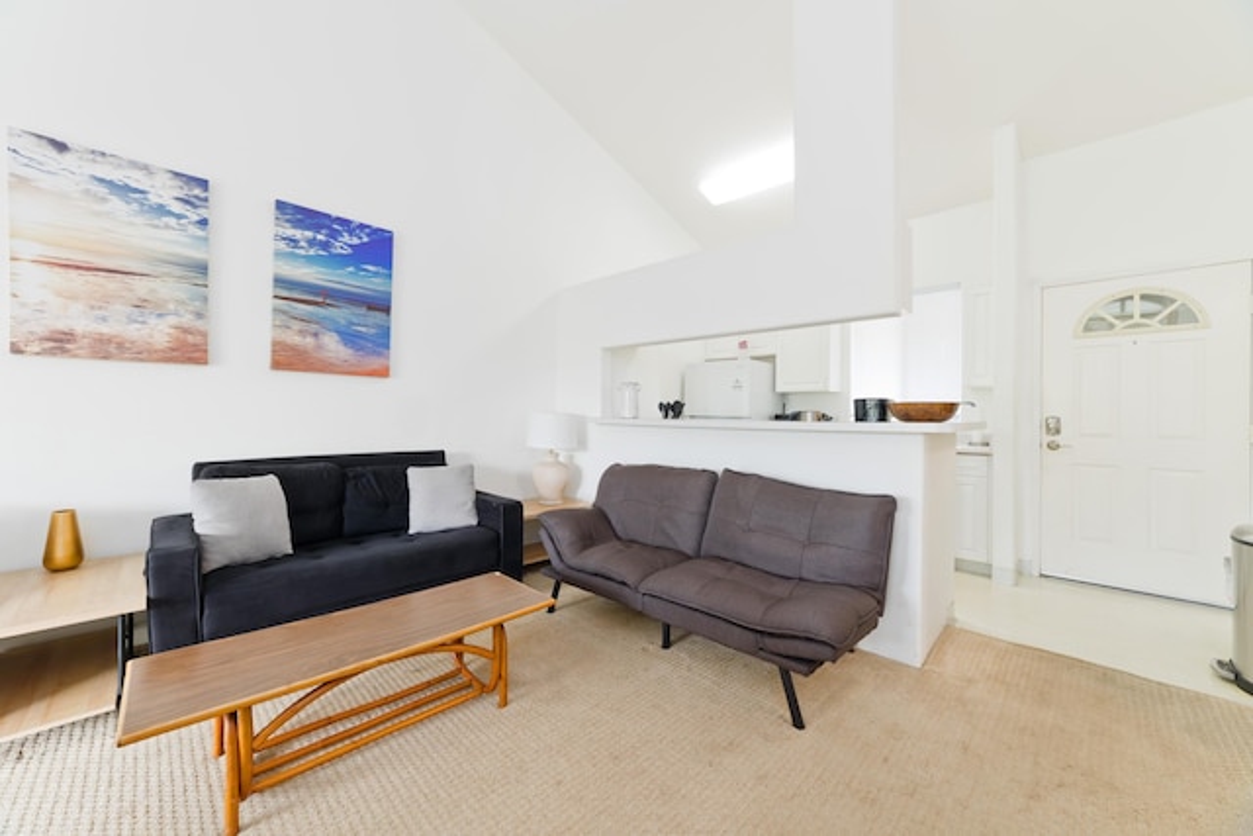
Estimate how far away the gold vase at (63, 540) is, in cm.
211.5
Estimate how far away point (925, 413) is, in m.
2.328
